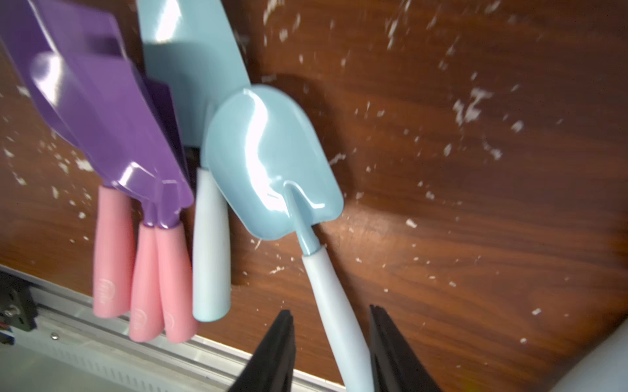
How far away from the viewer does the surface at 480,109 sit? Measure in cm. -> 13
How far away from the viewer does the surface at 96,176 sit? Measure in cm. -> 19
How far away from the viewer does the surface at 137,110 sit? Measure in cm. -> 13
